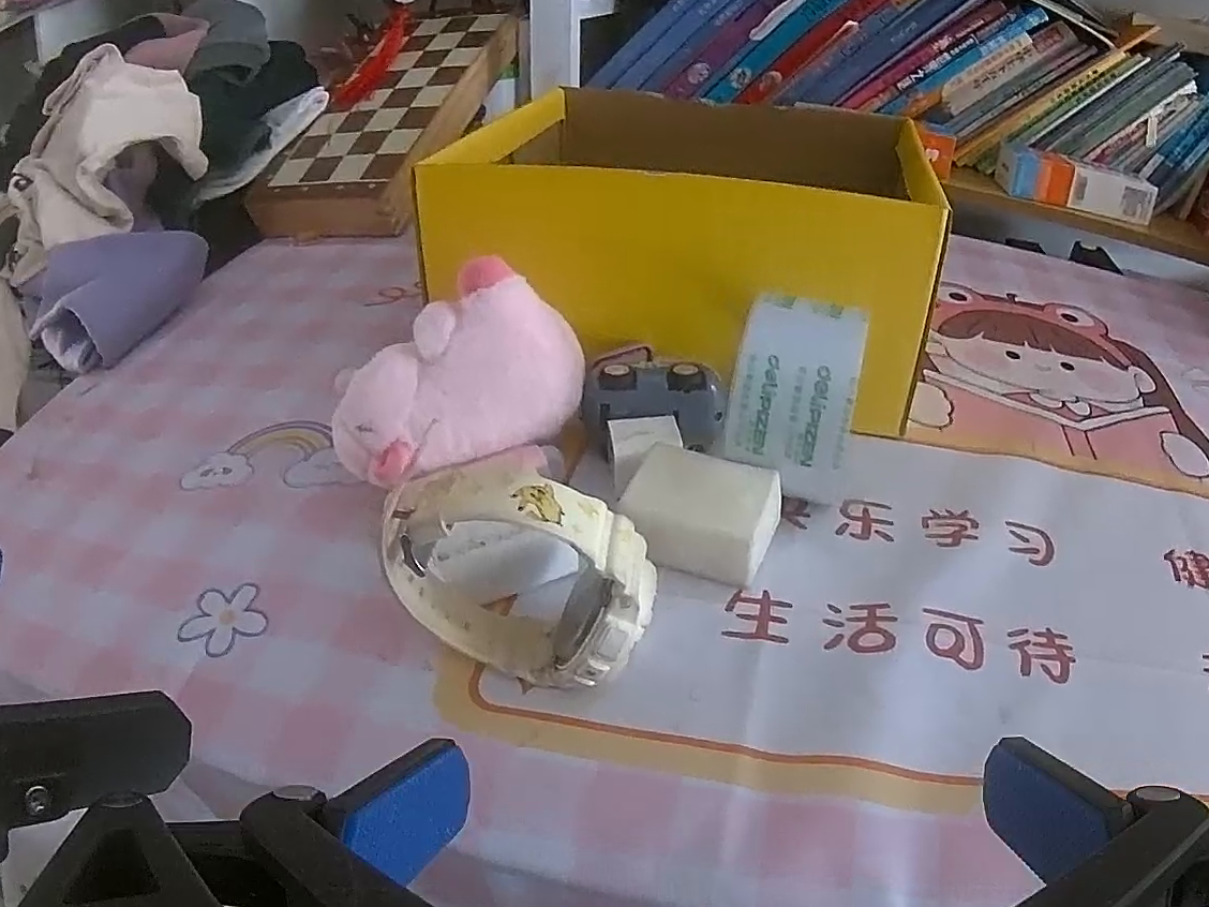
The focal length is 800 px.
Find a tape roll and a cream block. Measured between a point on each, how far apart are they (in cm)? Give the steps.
Tape roll: at (799, 395), depth ≈ 28.6 cm
Cream block: at (704, 513), depth ≈ 28.5 cm
Offset across the image ≈ 5.5 cm
Depth offset = 28.6 − 28.5 = 0.1 cm
Straight-line distance = √(offset across the image² + depth offset²) = √(5.5² + 0.1²) = 5.5 cm
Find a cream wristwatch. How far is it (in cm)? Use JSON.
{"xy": [525, 582], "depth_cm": 23.2}
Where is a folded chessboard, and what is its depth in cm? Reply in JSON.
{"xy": [391, 127], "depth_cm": 54.5}
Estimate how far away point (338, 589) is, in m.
0.28
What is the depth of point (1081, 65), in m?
0.58
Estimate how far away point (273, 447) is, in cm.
34.7
